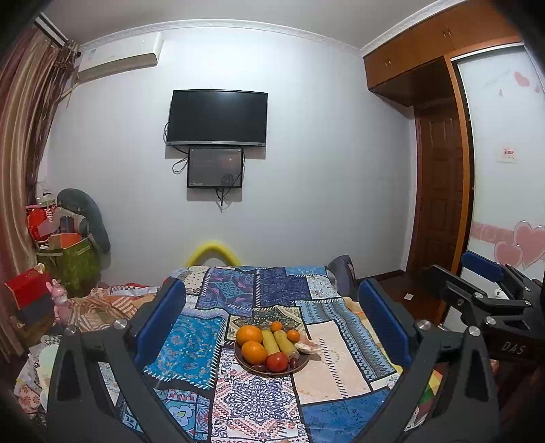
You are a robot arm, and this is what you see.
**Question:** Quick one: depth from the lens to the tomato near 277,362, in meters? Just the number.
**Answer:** 0.38

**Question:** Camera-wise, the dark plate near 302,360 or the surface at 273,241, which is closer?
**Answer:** dark plate near 302,360

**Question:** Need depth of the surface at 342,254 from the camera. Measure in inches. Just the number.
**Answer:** 74

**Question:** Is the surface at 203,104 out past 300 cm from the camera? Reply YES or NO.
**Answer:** NO

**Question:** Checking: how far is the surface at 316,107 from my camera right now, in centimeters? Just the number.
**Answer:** 158

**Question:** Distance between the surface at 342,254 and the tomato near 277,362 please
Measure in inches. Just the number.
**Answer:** 64

